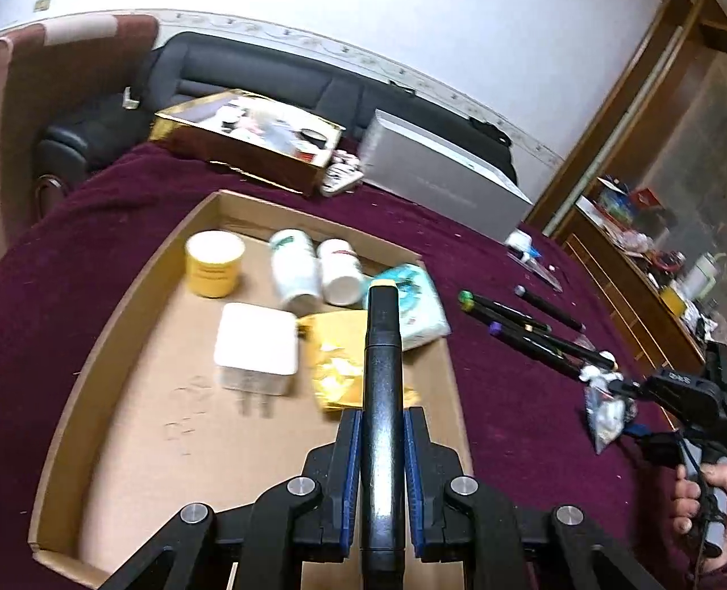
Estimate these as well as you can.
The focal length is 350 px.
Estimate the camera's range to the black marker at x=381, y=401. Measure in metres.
The camera is 0.112 metres from the black marker at x=381, y=401.

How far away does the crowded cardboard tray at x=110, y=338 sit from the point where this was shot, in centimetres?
Roughly 14.5 centimetres.

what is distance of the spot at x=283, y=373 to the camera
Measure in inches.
Its depth is about 7.2 inches.

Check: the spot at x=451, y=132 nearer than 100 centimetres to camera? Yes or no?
No.

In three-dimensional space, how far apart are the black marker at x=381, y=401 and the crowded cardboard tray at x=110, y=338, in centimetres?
It comes to 14.2 centimetres.

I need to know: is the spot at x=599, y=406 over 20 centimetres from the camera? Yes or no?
Yes.

